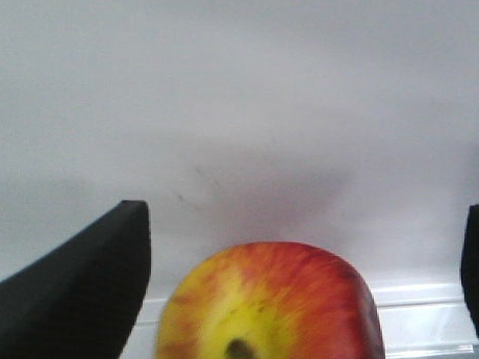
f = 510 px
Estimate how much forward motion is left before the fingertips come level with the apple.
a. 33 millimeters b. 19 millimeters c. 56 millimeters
b. 19 millimeters
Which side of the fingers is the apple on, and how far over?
Left by 13 millimeters.
